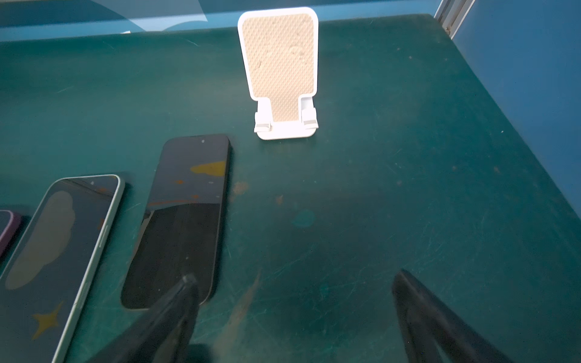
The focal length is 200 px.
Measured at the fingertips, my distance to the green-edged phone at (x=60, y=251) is 21.1cm.
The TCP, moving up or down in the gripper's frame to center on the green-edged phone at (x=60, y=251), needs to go 5.0cm down.
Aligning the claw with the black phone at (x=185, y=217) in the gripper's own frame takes 9.3cm left and 3.2cm down.
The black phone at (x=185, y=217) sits 18.2cm from the camera.
